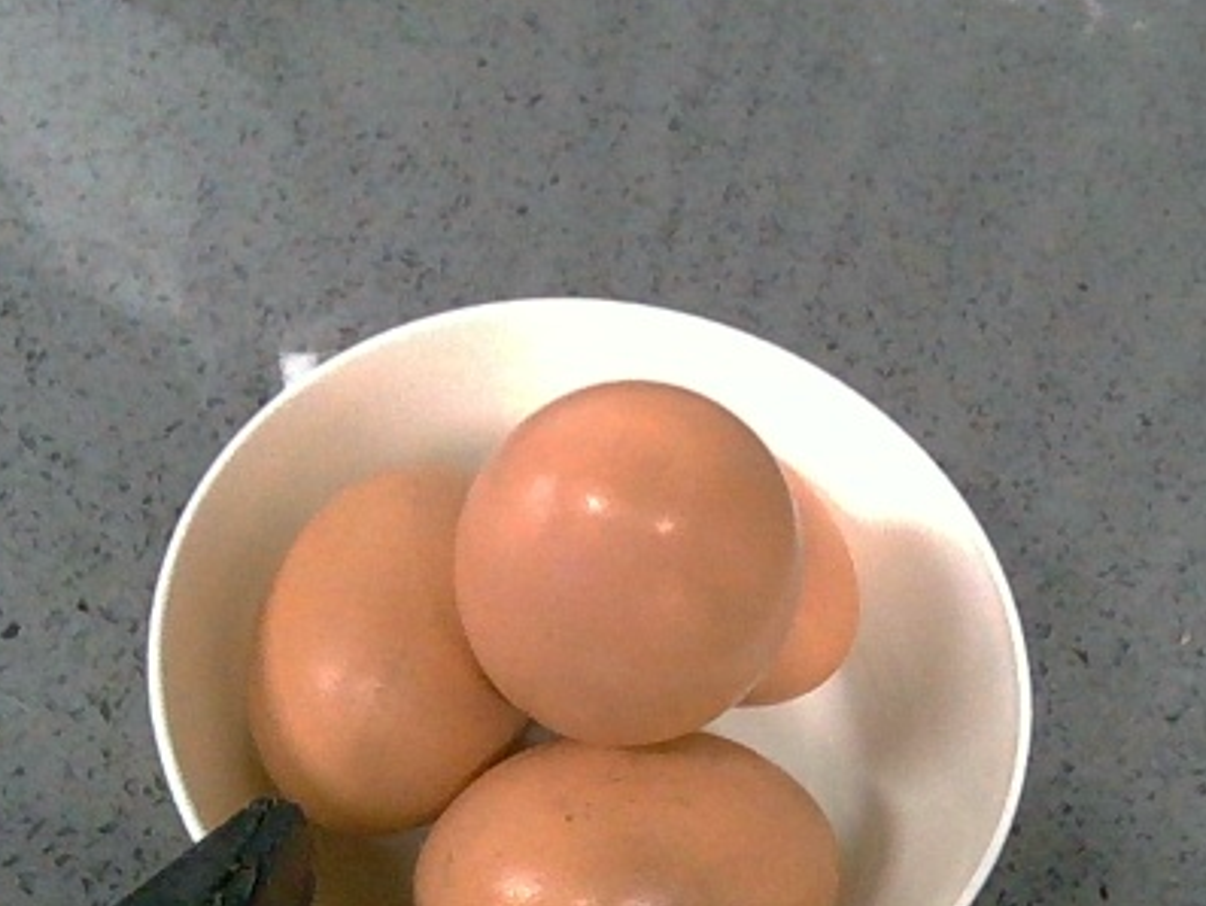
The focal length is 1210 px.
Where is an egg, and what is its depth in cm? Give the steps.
Location: (612, 895)
Edge pixels: (414, 905), (838, 878)
Span in the image = sqrt((838 - 414)^2 + (905 - 878)^2) = 425 px
Real span ≈ 5.4 cm
Depth = focal length * real span / span in the image = 1210 * 5.4 / 425 = 15.4 cm
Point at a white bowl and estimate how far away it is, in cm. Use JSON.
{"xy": [909, 746], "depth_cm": 18.2}
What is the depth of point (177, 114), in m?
0.273
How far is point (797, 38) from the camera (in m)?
0.337
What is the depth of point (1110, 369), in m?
0.279
